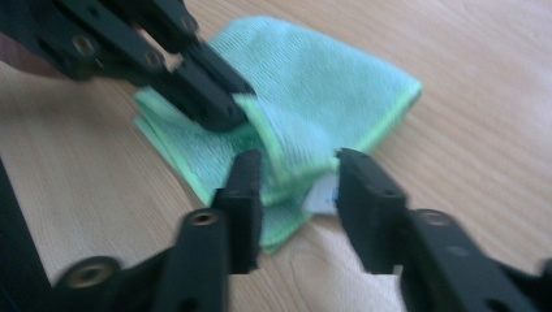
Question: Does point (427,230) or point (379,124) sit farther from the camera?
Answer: point (379,124)

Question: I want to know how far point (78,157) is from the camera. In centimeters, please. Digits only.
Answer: 17.7

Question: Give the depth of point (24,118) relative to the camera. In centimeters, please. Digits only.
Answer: 19.7

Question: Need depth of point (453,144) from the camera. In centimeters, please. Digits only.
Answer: 16.3

